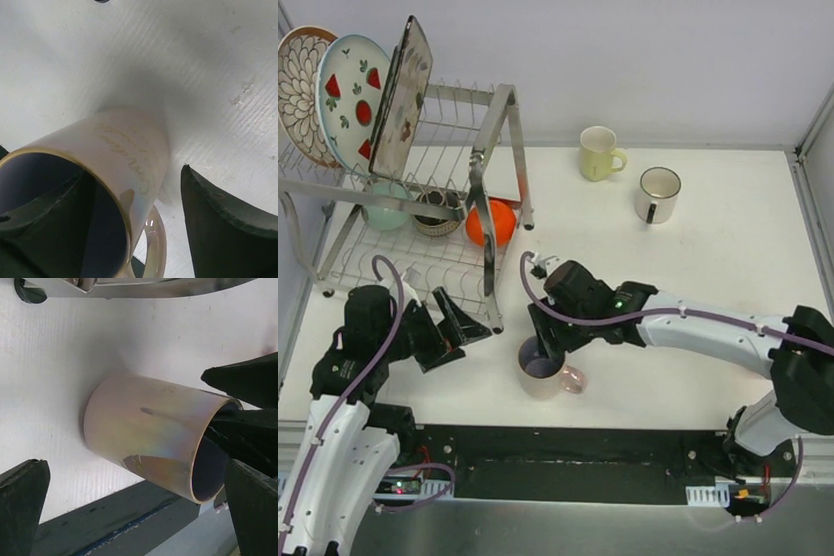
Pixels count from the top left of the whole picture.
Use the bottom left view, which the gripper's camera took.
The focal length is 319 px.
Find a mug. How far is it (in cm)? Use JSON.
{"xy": [153, 434], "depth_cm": 23.3}
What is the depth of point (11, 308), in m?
0.205
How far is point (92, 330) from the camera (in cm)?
26.2
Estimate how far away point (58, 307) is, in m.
0.231
